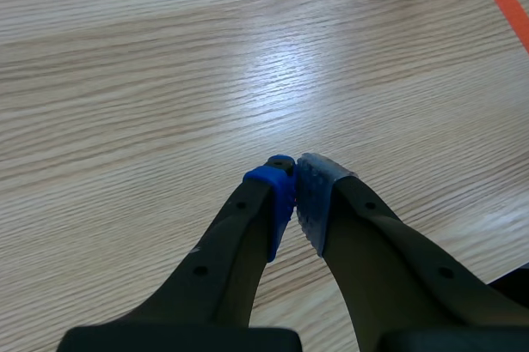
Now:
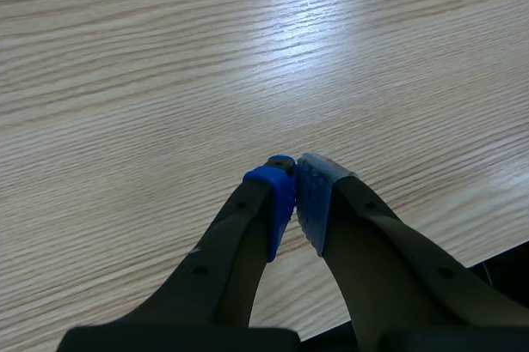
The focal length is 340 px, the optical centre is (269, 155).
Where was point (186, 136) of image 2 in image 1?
[168, 197]
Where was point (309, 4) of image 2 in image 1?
[278, 76]
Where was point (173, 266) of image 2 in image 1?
hidden
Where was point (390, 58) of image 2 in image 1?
[351, 121]
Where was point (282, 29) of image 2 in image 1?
[255, 98]
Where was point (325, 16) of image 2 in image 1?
[293, 86]
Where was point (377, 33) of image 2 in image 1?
[338, 99]
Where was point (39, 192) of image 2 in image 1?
[26, 255]
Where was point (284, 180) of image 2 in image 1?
on the gripper
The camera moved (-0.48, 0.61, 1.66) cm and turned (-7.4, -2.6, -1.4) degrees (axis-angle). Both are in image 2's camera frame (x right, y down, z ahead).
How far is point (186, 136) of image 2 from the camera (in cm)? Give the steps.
Match in image 1: (168, 197)
Lens distortion: small
Without the rotation = (168, 197) rotated by (7.4, 2.6, 1.4) degrees = (185, 150)
Shift in y = 150 - 136 = 14 px
Pixels from centre = 150 - 155 = -5 px
Depth = (focal length * move down - pixels from centre * move ahead) / shift = (340 * 0.61 - (-5) * 1.66) / 14 = (207.4 - (-8.3)) / 14 = 215.7 / 14 = 15.4 cm
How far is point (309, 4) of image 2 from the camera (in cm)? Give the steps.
Match in image 1: (278, 76)
Lens distortion: small
Without the rotation = (278, 76) rotated by (7.4, 2.6, 1.4) degrees = (297, 28)
Shift in y = 28 - 4 = 24 px
Pixels from centre = 28 - 155 = -127 px
Depth = (focal length * move down - pixels from centre * move ahead) / shift = (340 * 0.61 - (-127) * 1.66) / 24 = (207.4 - (-210.82)) / 24 = 418.22 / 24 = 17.4 cm
